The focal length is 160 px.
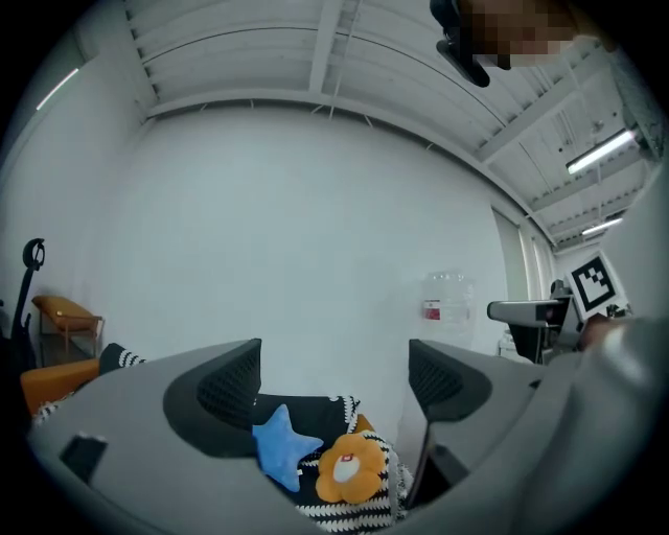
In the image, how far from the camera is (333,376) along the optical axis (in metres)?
0.69

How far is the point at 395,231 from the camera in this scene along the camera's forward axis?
93.4cm

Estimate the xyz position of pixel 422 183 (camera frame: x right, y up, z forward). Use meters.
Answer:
(0.697, 0.684, 1.100)

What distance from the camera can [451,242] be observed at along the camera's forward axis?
1028mm

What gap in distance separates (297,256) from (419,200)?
3.174ft

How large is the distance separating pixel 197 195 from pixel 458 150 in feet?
7.39

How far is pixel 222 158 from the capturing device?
2.593 feet

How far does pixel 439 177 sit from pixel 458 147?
463 mm

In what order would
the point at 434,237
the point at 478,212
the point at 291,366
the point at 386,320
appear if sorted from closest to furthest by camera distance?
the point at 291,366
the point at 386,320
the point at 434,237
the point at 478,212

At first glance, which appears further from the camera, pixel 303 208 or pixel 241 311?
pixel 303 208

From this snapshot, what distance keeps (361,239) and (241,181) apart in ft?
2.61

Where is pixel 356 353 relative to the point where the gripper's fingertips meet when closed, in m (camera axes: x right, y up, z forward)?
(0.094, -0.385, 0.629)

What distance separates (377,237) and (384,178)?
19.34 inches

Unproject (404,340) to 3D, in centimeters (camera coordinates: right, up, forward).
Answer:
(37.7, -40.9, 80.1)

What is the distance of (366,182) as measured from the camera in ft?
3.19

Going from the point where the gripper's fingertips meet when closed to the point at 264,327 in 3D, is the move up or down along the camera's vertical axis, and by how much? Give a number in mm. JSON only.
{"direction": "down", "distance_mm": 230}

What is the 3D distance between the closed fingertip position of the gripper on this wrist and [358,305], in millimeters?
705

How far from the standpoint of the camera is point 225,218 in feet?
2.40

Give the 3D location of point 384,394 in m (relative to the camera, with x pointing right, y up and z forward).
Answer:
(0.260, -0.702, 0.712)

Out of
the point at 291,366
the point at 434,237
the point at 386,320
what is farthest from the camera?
the point at 434,237

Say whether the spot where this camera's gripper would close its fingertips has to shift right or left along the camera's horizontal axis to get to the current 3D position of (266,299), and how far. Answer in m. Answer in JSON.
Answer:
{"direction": "left", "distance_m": 0.345}

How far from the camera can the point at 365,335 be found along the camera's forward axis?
76.6 centimetres

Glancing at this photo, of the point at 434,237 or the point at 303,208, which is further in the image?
the point at 434,237

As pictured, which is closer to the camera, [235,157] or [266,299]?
[266,299]

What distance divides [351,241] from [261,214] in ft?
1.69

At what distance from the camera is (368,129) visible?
112.8 centimetres

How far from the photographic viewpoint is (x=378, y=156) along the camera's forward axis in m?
1.06
